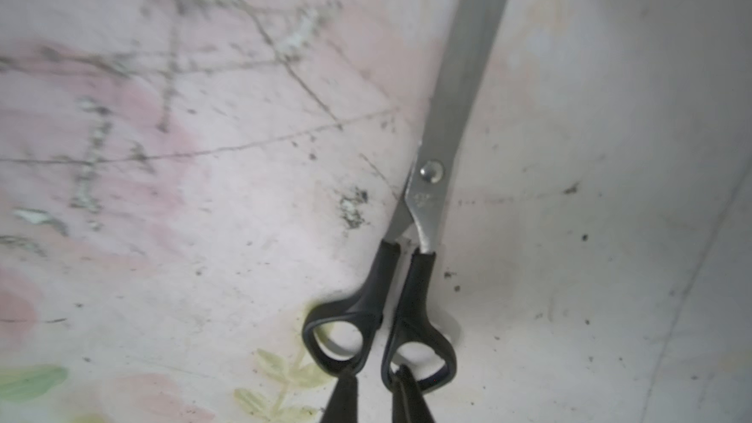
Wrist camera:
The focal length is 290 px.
How far ahead of the fingertips is the scissors, measured along the gripper's pointing direction?
=> 1.6 centimetres.
By how much, and which way, is the scissors off to the side of the gripper?
=> Right 1.4 centimetres.
Based on the wrist camera, what up or down move of the end effector aligns it with the scissors?
1: up 5.2 centimetres
2: down 5.2 centimetres
=> 1
